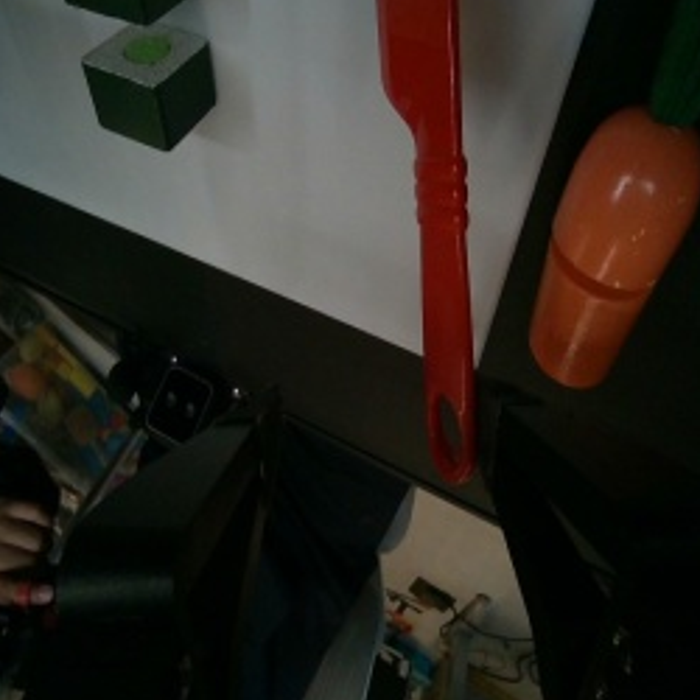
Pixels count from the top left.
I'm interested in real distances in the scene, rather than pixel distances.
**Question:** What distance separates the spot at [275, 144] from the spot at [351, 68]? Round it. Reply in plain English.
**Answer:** About 5 cm apart.

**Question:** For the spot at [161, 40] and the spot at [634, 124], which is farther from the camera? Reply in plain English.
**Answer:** It's the spot at [161, 40].

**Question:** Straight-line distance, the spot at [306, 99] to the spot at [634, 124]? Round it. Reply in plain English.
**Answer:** About 12 cm.

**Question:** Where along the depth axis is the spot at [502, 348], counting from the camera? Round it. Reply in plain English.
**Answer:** Close to 21 cm.

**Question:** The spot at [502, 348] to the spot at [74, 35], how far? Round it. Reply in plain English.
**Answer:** Approximately 24 cm.

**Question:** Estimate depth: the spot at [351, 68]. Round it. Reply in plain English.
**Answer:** Maybe 16 cm.

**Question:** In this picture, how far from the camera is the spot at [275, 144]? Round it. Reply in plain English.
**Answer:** Roughly 20 cm from the viewpoint.

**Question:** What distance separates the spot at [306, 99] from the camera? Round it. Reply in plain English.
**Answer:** Roughly 18 cm from the viewpoint.

